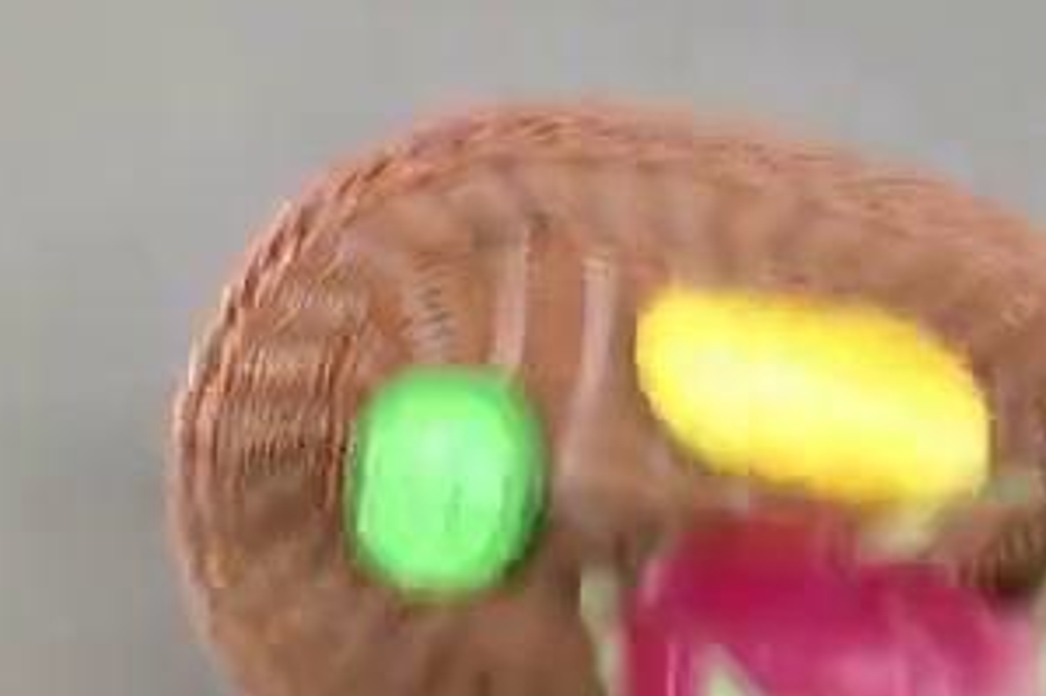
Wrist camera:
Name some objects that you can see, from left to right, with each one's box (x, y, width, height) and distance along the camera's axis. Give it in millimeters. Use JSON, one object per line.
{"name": "green ball", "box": [346, 367, 200, 228], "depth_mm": 420}
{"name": "yellow corn", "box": [637, 290, 353, 217], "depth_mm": 426}

